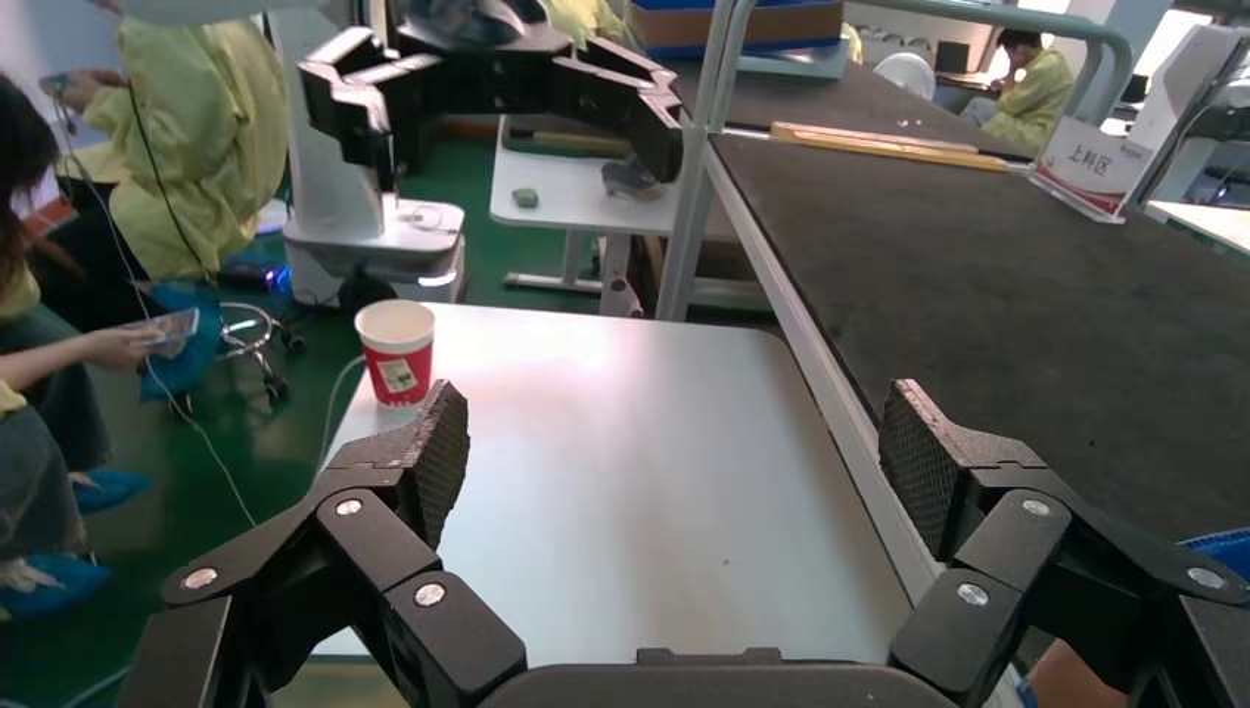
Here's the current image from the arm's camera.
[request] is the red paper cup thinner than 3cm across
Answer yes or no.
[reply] no
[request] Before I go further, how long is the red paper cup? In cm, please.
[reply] 12.6cm end to end.
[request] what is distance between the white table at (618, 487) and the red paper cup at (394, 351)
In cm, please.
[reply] 28.5cm
